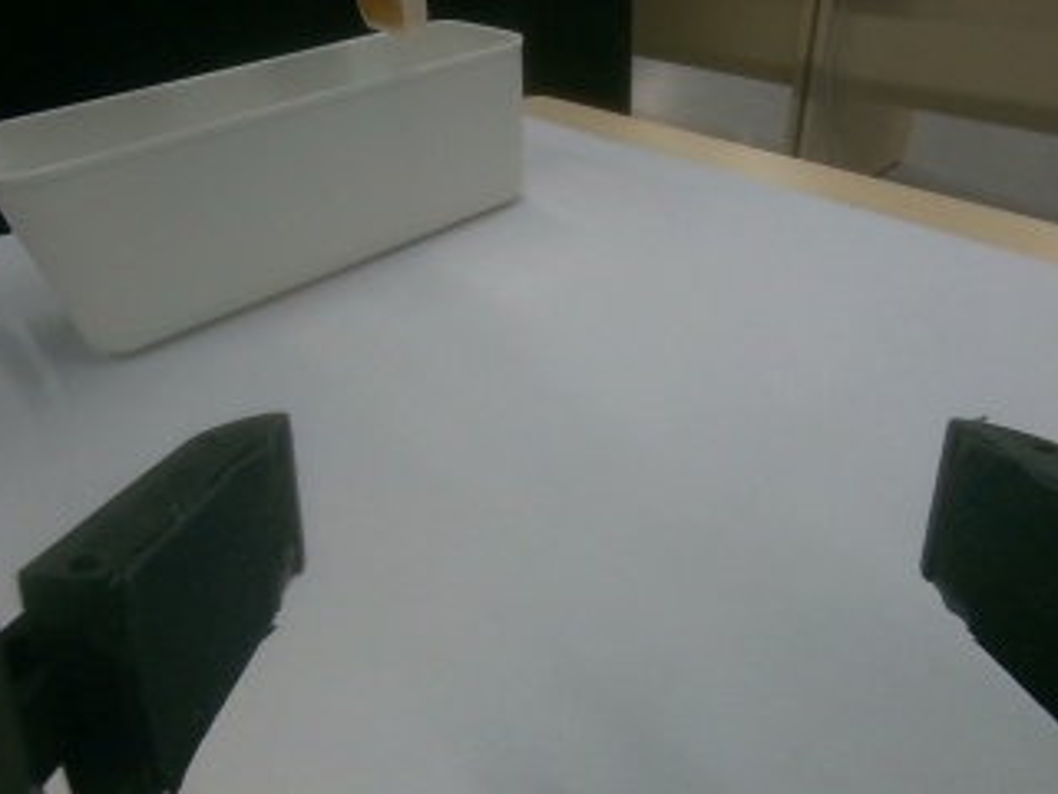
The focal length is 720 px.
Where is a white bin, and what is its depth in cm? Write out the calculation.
Pixel: (256, 163)
Edge pixels: (26, 247), (520, 111)
Apparent size = sqrt((520 - 26)**2 + (247 - 111)**2) = 512 px
True size ~ 25.8 cm
Depth = focal length * true size / apparent size = 720 * 25.8 / 512 = 36.3 cm
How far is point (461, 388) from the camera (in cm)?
31.1
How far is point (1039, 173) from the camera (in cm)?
203.3
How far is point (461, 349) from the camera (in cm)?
33.3
